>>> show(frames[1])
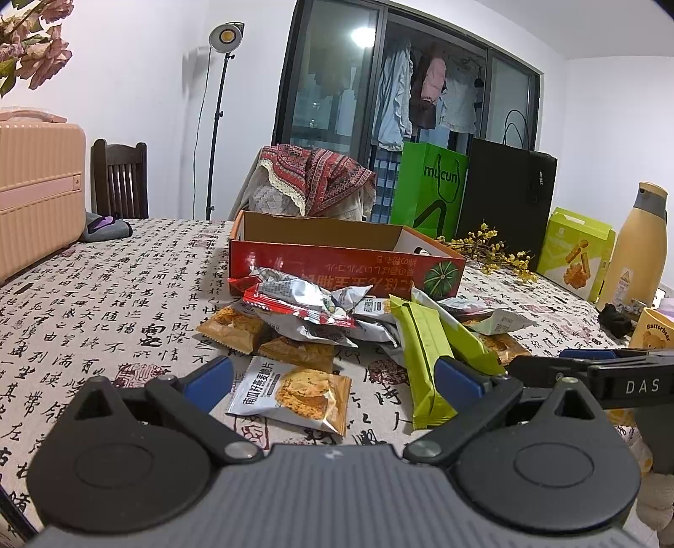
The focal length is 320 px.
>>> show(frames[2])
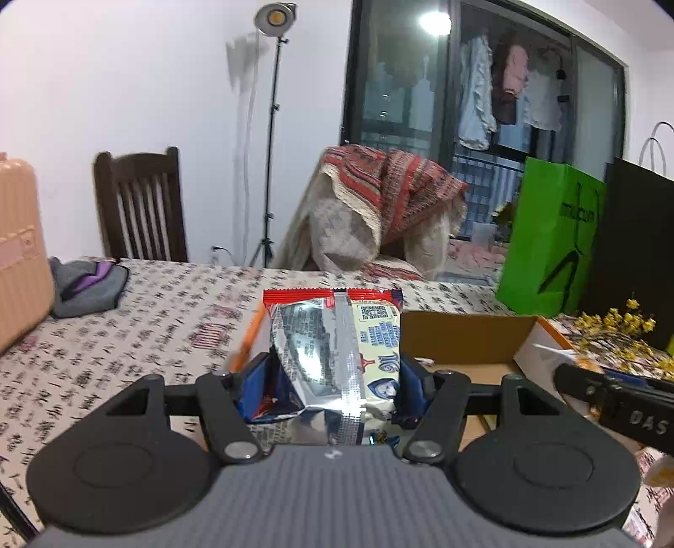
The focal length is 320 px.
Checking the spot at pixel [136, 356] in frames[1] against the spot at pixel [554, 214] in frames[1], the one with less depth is the spot at pixel [136, 356] in frames[1].
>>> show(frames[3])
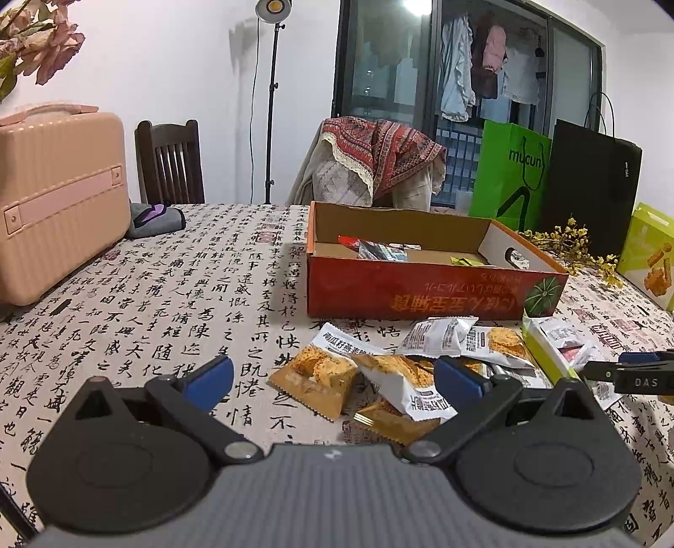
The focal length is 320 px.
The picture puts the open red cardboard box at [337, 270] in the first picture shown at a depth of 390 mm.
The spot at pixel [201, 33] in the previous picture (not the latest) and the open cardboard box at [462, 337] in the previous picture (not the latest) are 1374 mm apart.
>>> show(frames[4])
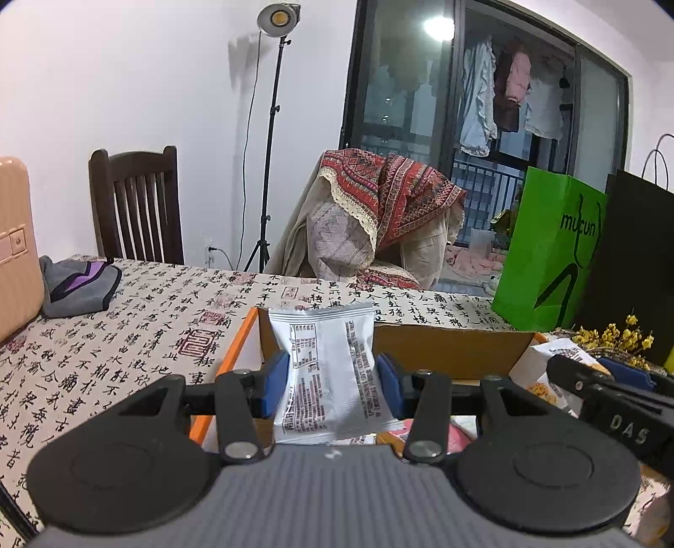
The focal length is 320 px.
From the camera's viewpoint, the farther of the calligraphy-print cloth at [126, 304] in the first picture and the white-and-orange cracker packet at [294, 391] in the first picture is the calligraphy-print cloth.
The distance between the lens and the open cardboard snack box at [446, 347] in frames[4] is 321 mm.
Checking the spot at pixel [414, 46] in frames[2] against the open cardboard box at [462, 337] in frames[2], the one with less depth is the open cardboard box at [462, 337] in frames[2].
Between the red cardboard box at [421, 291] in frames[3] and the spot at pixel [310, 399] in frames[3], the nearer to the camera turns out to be the spot at pixel [310, 399] in frames[3].
